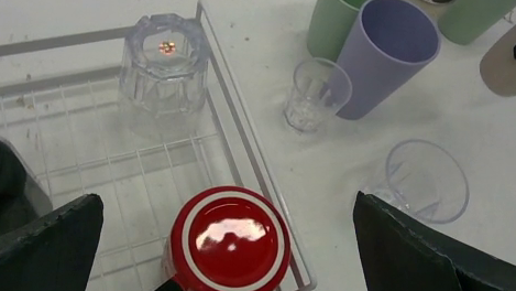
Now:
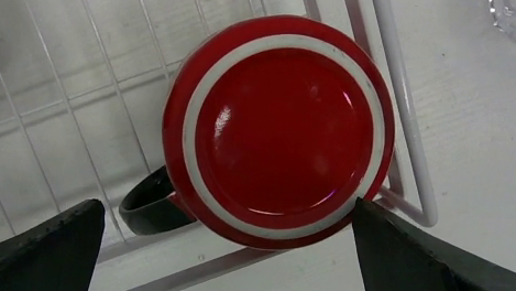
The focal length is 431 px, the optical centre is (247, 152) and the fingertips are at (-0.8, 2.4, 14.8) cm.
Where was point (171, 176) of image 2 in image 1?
[175, 263]
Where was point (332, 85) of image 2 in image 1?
[255, 216]
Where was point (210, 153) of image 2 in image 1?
[196, 249]
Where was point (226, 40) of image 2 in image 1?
[201, 195]
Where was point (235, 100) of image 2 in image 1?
[207, 223]
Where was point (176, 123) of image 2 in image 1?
[178, 234]
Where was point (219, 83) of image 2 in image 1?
[198, 214]
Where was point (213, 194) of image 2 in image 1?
[198, 270]
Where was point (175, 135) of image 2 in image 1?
[178, 239]
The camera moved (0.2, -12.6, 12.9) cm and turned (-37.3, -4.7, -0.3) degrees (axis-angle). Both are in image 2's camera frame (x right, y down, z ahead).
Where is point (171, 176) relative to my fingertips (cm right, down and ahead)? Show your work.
Same point in image 1: (175, 263)
Lens distortion: small
Without the rotation = (175, 263) rotated by (37.3, 4.7, 0.3) degrees = (210, -30)
Parallax in y = -30 − 176 = -206 px
Pixels from centre = -30 − 152 = -182 px
Depth = (focal length × move down − pixels from centre × move ahead) / parallax = (431 × (-12.6) − (-182) × 12.9) / (-206) = (-5430.6 − (-2347.8)) / (-206) = -3082.8 / (-206) = 15.0 cm
Right of the camera = (x − centre x) × depth / focal length = (171 − 247) × 15.0 / 431 = -2.6 cm
Down from the camera = (y − centre y) × depth / focal length = (176 − 152) × 15.0 / 431 = 0.8 cm
Offset = (right, down, depth) − fingertips = (-2.6, 0.8, 15.0) − (-0.8, 2.4, 14.8) = (-1.8, -1.6, 0.2) cm
Between the fingers? maybe
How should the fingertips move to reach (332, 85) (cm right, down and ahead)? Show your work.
Same point in image 1: (255, 216)
Lens distortion: small
Without the rotation = (255, 216) rotated by (37.3, 4.7, 0.3) degrees = (296, -86)
Parallax in y = -86 − 85 = -171 px
Pixels from centre = -86 − 152 = -238 px
Depth = (focal length × move down − pixels from centre × move ahead) / parallax = (431 × (-12.6) − (-238) × 12.9) / (-171) = (-5430.6 − (-3070.2)) / (-171) = -2360.4 / (-171) = 13.8 cm
Right of the camera = (x − centre x) × depth / focal length = (332 − 247) × 13.8 / 431 = 2.7 cm
Down from the camera = (y − centre y) × depth / focal length = (85 − 152) × 13.8 / 431 = -2.1 cm
Offset = (right, down, depth) − fingertips = (2.7, -2.1, 13.8) − (-0.8, 2.4, 14.8) = (3.5, -4.5, -1.0) cm
Between the fingers? no
